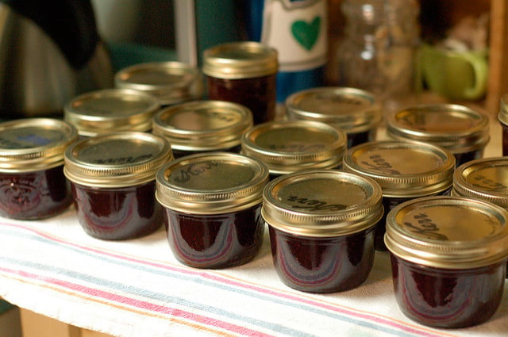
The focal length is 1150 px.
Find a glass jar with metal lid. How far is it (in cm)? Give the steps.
Position in the image: (321, 228)
Edges: (320, 170), (325, 292)
Apparent size = √((325 - 320)² + (292 - 170)²) = 122 px
Actual size ≈ 7.7 cm
Distance = focal length · actual size / apparent size = 1150 · 7.7 / 122 = 72.6 cm
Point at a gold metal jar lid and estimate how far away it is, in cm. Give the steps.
Position in the image: (321, 203)
Edges: (263, 203), (382, 203)
Apparent size = 382 - 263 = 119 px
Actual size ≈ 7.6 cm
Distance = focal length · actual size / apparent size = 1150 · 7.6 / 119 = 73.4 cm
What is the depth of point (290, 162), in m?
0.79
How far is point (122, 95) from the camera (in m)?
0.92
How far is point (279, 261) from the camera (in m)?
0.74
